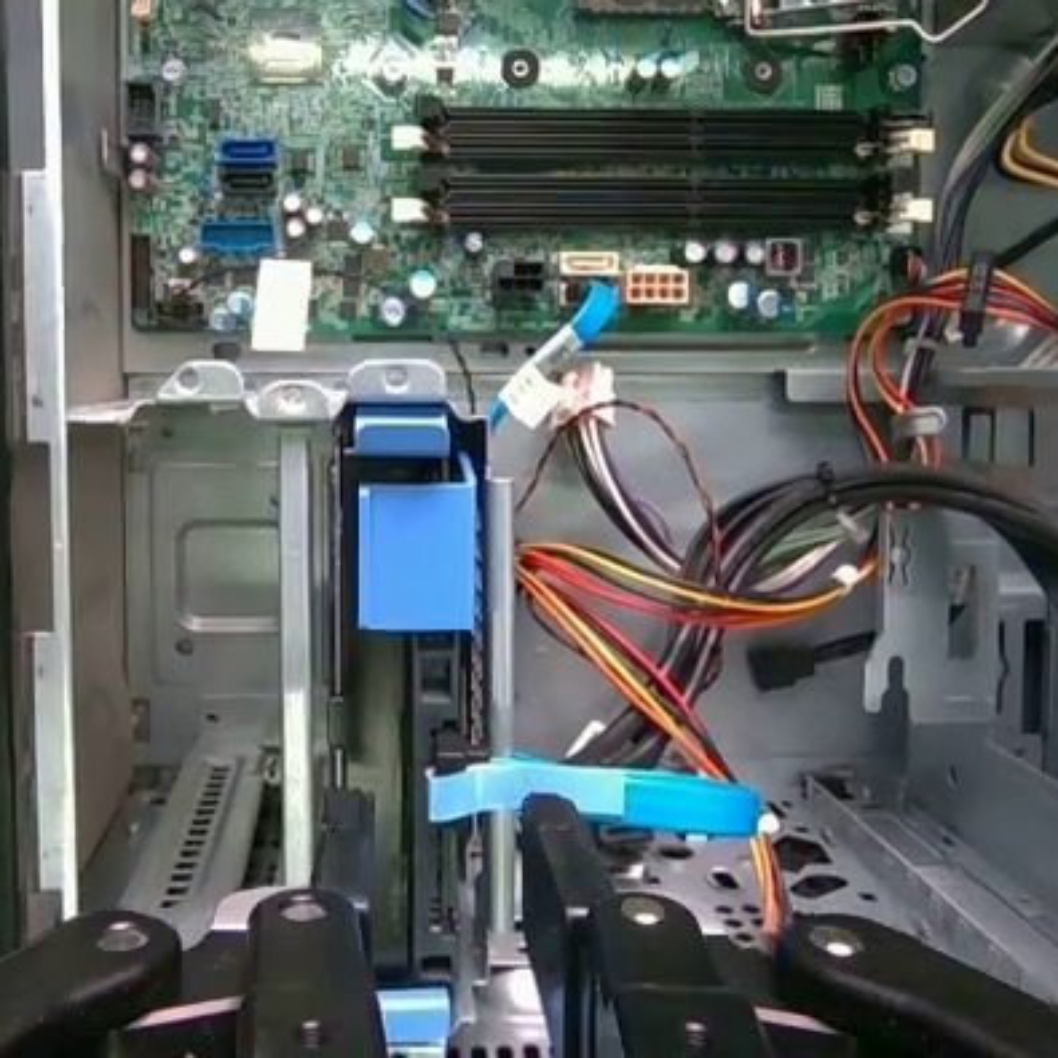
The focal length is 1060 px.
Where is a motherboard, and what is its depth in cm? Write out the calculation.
Location: (443, 65)
Opposite edges: (127, 56), (920, 56)
Size in pixels = 920 - 127 = 793 px
True size ≈ 24.3 cm
Distance = focal length * true size / size in pixels = 1060 * 24.3 / 793 = 32.5 cm
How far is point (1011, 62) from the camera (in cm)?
33.5
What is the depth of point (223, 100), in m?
0.320
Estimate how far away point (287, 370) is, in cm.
33.3
